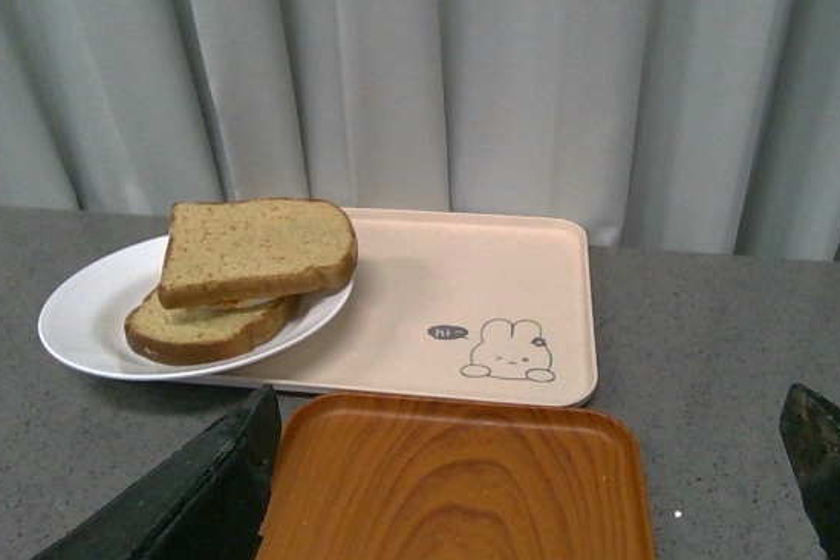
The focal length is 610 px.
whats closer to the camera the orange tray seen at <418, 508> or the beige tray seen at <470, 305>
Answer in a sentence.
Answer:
Of the orange tray seen at <418, 508> and the beige tray seen at <470, 305>, the camera is closer to the orange tray.
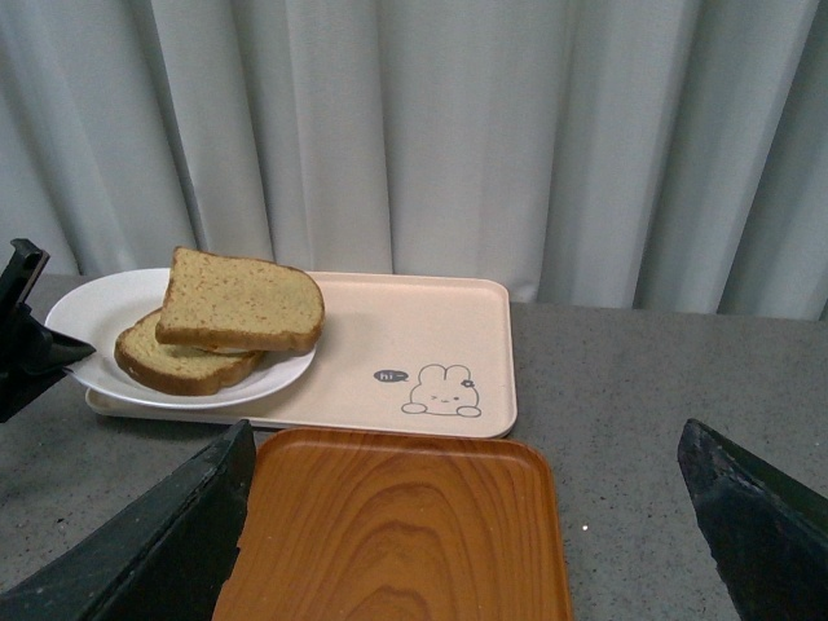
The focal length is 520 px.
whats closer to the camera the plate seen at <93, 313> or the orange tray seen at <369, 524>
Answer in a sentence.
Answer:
Of the plate seen at <93, 313> and the orange tray seen at <369, 524>, the camera is closer to the orange tray.
